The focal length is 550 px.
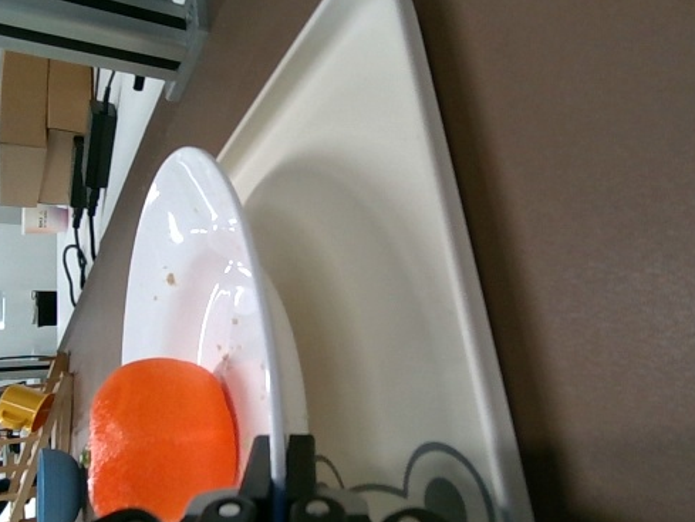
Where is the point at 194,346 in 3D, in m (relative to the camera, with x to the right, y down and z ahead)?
(-0.079, 0.044, 0.277)

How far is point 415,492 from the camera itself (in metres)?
0.16

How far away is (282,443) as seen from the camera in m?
0.13

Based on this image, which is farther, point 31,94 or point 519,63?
point 31,94

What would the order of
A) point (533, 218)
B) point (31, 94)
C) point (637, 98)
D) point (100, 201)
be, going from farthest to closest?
point (31, 94)
point (100, 201)
point (533, 218)
point (637, 98)

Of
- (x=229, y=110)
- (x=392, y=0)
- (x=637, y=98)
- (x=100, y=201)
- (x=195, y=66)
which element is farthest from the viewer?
(x=100, y=201)

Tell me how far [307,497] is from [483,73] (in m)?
0.12

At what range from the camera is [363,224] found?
0.631 ft

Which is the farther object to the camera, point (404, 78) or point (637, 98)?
point (404, 78)

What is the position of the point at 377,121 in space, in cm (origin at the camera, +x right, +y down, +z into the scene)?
(1.0, -4.7, 18.8)

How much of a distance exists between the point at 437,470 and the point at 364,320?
0.06 metres

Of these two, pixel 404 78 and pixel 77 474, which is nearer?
pixel 404 78

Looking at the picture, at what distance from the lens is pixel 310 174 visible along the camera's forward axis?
0.740 ft

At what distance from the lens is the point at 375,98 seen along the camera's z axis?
0.621 ft

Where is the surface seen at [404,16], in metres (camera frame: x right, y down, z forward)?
(0.017, -0.074, 0.168)

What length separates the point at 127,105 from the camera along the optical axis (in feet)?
2.02

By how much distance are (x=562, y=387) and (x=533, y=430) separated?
1.4 centimetres

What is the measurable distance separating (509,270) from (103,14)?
12.92 inches

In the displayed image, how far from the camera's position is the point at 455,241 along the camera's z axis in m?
0.15

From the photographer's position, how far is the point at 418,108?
16.1cm

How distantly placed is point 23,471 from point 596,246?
1.15m

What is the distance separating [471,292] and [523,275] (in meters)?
0.01

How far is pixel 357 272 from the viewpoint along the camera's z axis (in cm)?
19.4
